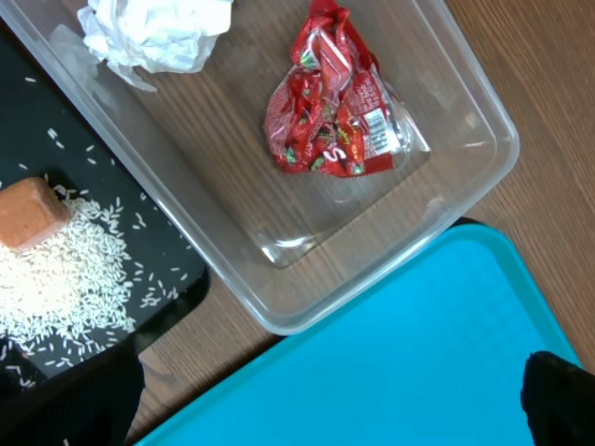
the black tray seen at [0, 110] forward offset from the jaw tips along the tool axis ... 20.7 centimetres.
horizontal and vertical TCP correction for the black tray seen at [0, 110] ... Left by 22.7 centimetres, up by 2.2 centimetres.
